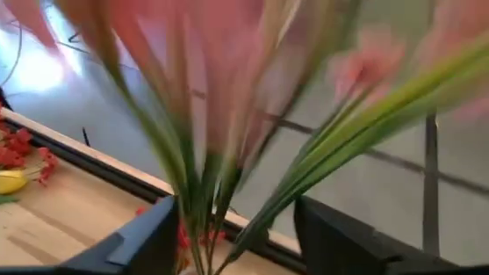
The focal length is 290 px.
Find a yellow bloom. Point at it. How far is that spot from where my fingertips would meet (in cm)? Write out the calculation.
Where the fingertips would meet: at (241, 206), depth ≈ 10.9 cm
Yellow bloom: at (8, 180), depth ≈ 41.3 cm
Ahead = object depth - fingertip depth = 41.3 - 10.9 = 30.4 cm
Right of the fingertips ≈ -31.2 cm
Down from the fingertips ≈ 1.4 cm
Distance = sqrt(ahead^2 + right^2 + down^2) = sqrt(30.4^2 + (-31.2)^2 + 1.4^2) = 43.6 cm
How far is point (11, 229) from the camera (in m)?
0.391
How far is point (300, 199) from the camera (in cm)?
10.2
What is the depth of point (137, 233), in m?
0.073
